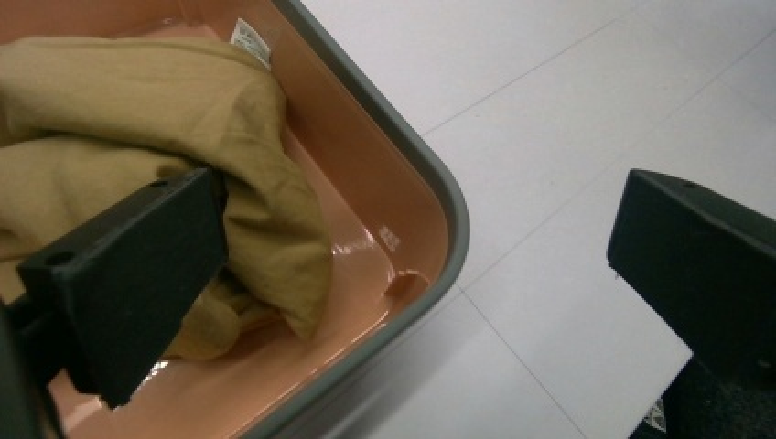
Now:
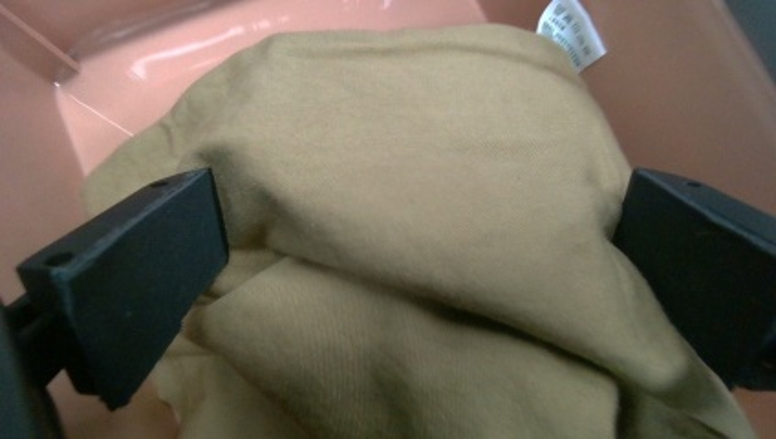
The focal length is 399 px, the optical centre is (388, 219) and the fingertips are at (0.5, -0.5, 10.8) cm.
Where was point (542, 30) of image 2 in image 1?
[234, 42]
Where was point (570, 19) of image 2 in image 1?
[250, 36]
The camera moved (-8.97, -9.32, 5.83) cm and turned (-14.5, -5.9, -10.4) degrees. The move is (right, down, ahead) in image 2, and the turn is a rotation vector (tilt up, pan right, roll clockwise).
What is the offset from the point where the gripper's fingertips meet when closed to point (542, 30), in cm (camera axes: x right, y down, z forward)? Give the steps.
Match in image 1: (234, 42)
Lens distortion: small
Corrected for the turn = (234, 42) rotated by (14.5, 5.9, 10.4) degrees = (306, -115)
Disparity in x = 306 - 542 = -236 px
Pixels from centre = 306 - 388 = -82 px
Depth = (focal length * move right - pixels from centre * move ahead) / disparity = (399 * (-8.97) - (-82) * 5.83) / (-236) = (-3579.03 - (-478.06)) / (-236) = -3100.97 / (-236) = 13.1 cm
Right of the camera = (x - centre x) * depth / focal length = (542 - 388) * 13.1 / 399 = 5.1 cm
Down from the camera = (y - centre y) * depth / focal length = (30 - 219) * 13.1 / 399 = -6.2 cm
Offset = (right, down, depth) - fingertips = (5.1, -6.2, 13.1) - (0.5, -0.5, 10.8) = (4.6, -5.7, 2.3) cm
Between the fingers? no
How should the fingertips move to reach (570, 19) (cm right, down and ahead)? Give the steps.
Match in image 1: (250, 36)
Lens distortion: small
Corrected for the turn = (250, 36) rotated by (14.5, 5.9, 10.4) degrees = (325, -121)
Disparity in x = 325 - 570 = -245 px
Pixels from centre = 325 - 388 = -63 px
Depth = (focal length * move right - pixels from centre * move ahead) / disparity = (399 * (-8.97) - (-63) * 5.83) / (-245) = (-3579.03 - (-367.29)) / (-245) = -3211.74 / (-245) = 13.1 cm
Right of the camera = (x - centre x) * depth / focal length = (570 - 388) * 13.1 / 399 = 6.0 cm
Down from the camera = (y - centre y) * depth / focal length = (19 - 219) * 13.1 / 399 = -6.6 cm
Offset = (right, down, depth) - fingertips = (6.0, -6.6, 13.1) - (0.5, -0.5, 10.8) = (5.5, -6.1, 2.3) cm
Between the fingers? no
